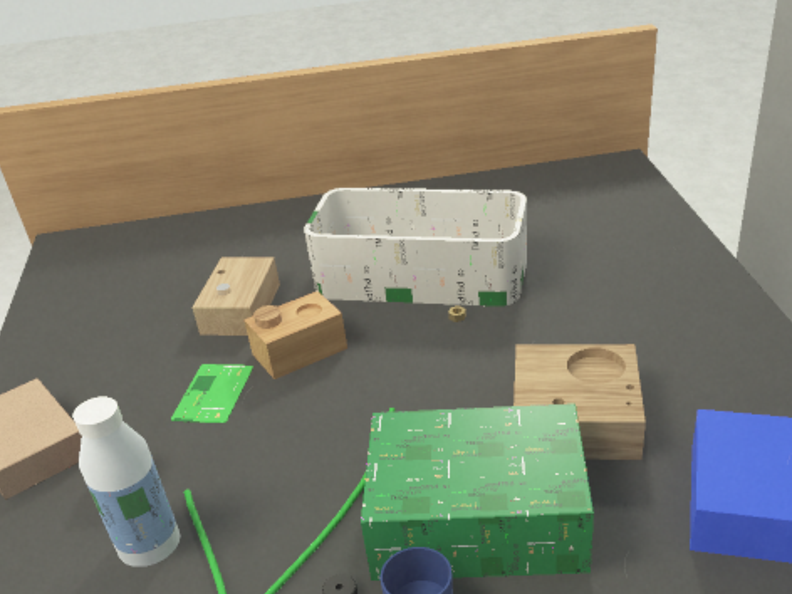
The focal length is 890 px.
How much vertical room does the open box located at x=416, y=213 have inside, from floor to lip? about 7.2 cm
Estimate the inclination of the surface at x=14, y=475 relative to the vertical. about 1 degree
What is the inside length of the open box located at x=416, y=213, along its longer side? about 21.6 cm
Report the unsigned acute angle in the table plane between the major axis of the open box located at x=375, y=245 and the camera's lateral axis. about 13 degrees
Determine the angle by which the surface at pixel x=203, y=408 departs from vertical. about 90 degrees
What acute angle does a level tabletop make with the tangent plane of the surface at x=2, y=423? about 0 degrees
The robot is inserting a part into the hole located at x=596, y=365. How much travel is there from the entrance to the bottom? about 1.0 cm
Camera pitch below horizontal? about 33 degrees
